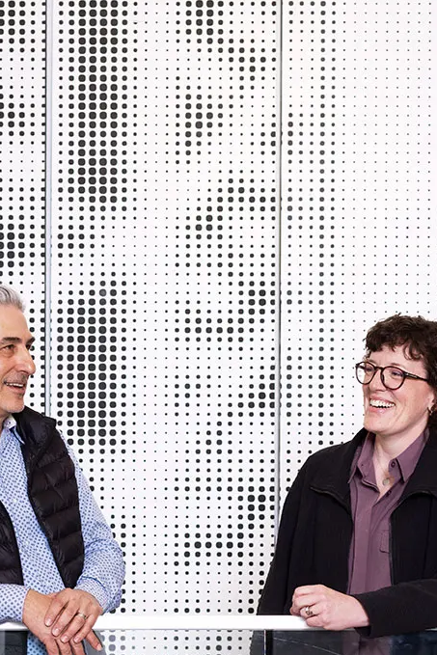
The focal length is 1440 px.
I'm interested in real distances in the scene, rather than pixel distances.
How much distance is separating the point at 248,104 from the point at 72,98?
541 millimetres

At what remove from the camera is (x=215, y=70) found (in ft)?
14.9

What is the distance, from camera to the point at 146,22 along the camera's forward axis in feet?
14.9

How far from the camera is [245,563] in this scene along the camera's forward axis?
4.41m

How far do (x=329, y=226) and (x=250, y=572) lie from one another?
1093 mm

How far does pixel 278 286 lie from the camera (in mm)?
4473

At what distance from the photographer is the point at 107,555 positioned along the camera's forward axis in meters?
3.34

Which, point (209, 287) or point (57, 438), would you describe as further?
point (209, 287)

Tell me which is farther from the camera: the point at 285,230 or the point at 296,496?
the point at 285,230

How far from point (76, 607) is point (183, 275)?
68.6 inches

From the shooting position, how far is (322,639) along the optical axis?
2918 millimetres

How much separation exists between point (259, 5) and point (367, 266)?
0.87 meters

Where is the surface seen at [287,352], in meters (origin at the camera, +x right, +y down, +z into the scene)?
(0.21, 0.08, 4.46)

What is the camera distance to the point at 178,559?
4.39m

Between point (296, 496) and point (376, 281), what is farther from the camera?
point (376, 281)

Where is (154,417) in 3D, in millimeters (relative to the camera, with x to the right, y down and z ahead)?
(-197, 277, 4440)

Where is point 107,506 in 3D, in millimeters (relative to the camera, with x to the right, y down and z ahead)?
(-344, 555, 4424)

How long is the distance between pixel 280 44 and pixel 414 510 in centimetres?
190

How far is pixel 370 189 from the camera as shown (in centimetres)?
449

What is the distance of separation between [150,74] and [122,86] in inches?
3.6

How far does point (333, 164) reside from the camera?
4499mm
